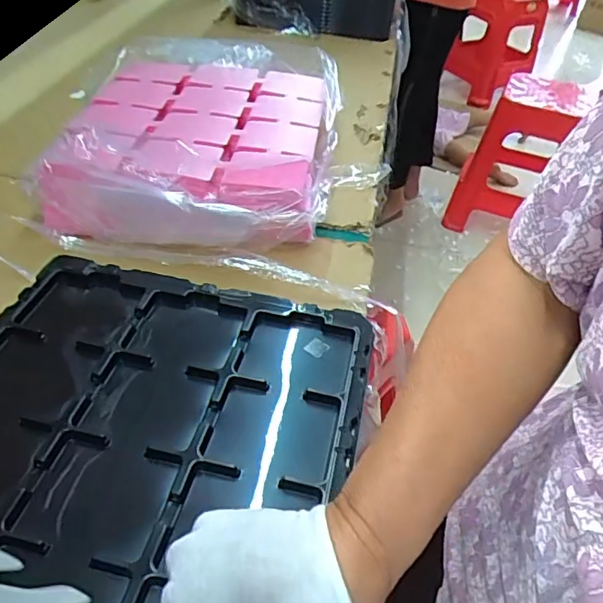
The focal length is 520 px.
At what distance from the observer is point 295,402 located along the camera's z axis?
44.3 centimetres

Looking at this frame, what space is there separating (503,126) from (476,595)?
164.8 cm

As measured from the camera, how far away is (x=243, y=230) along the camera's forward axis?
548 millimetres

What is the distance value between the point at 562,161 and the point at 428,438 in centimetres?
17.0

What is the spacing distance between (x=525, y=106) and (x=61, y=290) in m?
1.601

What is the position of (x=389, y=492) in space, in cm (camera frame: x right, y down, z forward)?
(4.9, 10.8, 29.3)

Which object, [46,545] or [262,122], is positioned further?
[262,122]

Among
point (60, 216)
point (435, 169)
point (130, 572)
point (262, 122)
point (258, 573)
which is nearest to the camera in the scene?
point (258, 573)

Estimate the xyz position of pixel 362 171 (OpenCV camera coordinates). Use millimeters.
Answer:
(85, -181, 722)

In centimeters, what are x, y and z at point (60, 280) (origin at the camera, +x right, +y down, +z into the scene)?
(-24.5, -2.2, 53.0)

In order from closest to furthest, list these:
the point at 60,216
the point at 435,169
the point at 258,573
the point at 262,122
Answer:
the point at 258,573 → the point at 60,216 → the point at 262,122 → the point at 435,169

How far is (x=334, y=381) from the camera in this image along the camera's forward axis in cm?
44.8

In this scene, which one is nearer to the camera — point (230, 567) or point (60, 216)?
point (230, 567)

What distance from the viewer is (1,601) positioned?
31.6 cm

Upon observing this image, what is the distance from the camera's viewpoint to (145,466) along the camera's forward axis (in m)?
0.395

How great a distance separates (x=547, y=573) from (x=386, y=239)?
159.4 cm

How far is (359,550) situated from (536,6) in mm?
2710

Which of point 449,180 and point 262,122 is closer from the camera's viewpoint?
point 262,122

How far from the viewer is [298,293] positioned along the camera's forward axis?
0.541 metres

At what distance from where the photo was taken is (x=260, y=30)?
1.254 m

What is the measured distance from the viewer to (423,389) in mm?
315

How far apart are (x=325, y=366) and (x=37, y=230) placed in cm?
35.2

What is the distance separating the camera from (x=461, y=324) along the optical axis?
323 mm
